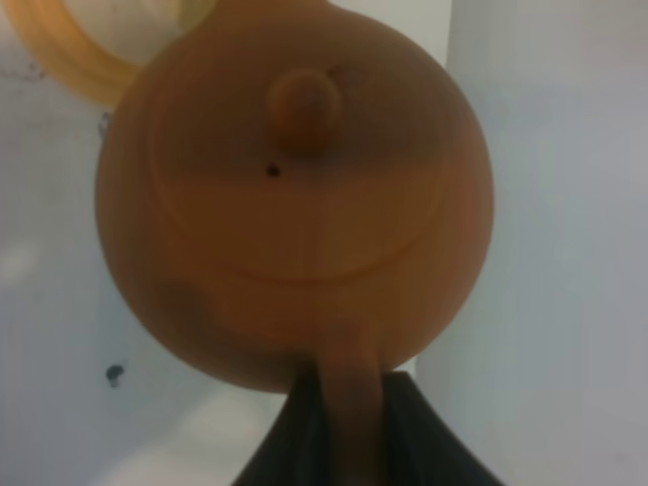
Can you see whether the surface at (486,41) or the surface at (128,311) is farther from the camera?
a) the surface at (128,311)
b) the surface at (486,41)
-> b) the surface at (486,41)
Distance from camera to the surface at (203,393) minus distance to the surface at (45,204): what is it?
a) 59 millimeters
b) 92 millimeters
c) 143 millimeters
-> a) 59 millimeters
How far apart are the surface at (83,107) and the surface at (277,435) in real space, point to point?
a) 180 millimeters
b) 86 millimeters
c) 124 millimeters
-> c) 124 millimeters
Judging from the image, how far is the surface at (312,386) from the surface at (203,393)?
a) 234 millimeters
b) 713 millimeters
c) 409 millimeters
d) 134 millimeters
-> d) 134 millimeters
Which is the more faraway one, the surface at (277,435) or the surface at (83,107)?
a) the surface at (83,107)
b) the surface at (277,435)
-> a) the surface at (83,107)
Range to the surface at (312,386)?
a) 108 millimeters
b) 193 millimeters
-> a) 108 millimeters
Distance, the surface at (128,311) to the surface at (486,41)?
a) 591 millimeters
b) 888 millimeters
c) 262 millimeters
d) 394 millimeters
-> c) 262 millimeters
